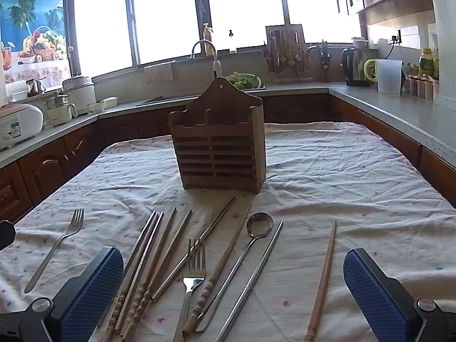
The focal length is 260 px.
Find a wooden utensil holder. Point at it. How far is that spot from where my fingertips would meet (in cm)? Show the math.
Where the fingertips would meet: at (234, 244), depth: about 12.9 cm
Wooden utensil holder: at (218, 136), depth: about 41.1 cm
Ahead = object depth - fingertip depth = 41.1 - 12.9 = 28.2 cm
Right of the fingertips: about -2.2 cm
Down from the fingertips: about -9.2 cm
Distance = sqrt(ahead^2 + right^2 + down^2) = sqrt(28.2^2 + (-2.2)^2 + (-9.2)^2) = 29.7 cm
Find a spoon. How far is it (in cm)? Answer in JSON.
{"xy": [259, 225], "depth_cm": 32.3}
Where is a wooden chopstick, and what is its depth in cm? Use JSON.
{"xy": [216, 273], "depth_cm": 26.2}
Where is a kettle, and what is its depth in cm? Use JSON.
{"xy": [354, 57], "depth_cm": 127.3}
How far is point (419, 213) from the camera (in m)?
0.295
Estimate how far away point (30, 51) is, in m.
1.492
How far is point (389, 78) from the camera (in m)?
0.938
